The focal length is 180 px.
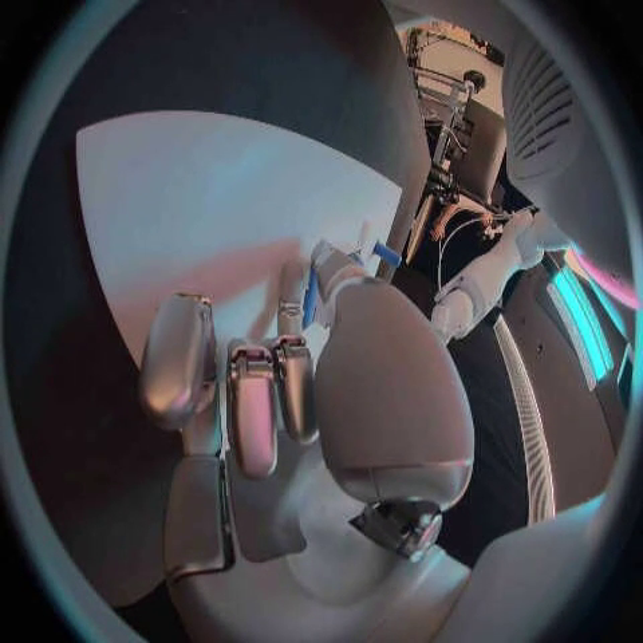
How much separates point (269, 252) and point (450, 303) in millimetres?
412

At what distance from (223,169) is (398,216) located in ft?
1.27

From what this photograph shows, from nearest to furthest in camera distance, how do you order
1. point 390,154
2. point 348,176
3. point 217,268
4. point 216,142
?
point 216,142 → point 217,268 → point 348,176 → point 390,154

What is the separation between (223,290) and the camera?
0.09 m

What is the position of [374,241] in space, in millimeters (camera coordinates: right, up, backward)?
(88, 97, -257)

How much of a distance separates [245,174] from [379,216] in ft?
0.70

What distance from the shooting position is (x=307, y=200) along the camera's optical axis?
0.11m

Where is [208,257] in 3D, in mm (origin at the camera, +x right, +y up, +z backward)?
(-50, 24, -73)

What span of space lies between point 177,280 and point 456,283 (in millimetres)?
508

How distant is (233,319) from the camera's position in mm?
102

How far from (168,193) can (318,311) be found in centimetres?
13.8

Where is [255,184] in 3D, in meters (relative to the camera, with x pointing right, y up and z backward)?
(-0.030, 0.054, -0.076)

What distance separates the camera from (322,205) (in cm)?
12.4

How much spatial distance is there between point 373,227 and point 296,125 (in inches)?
6.89

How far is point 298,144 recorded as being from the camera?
8.3 cm

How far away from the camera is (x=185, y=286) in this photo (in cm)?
6.8

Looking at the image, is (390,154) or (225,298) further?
(390,154)

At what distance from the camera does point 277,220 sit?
0.10 metres

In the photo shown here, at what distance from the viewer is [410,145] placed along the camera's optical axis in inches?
9.27

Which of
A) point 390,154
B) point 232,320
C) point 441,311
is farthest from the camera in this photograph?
point 441,311

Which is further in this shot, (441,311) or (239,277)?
(441,311)

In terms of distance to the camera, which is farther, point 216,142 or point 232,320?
point 232,320

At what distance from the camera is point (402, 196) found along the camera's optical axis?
310 millimetres
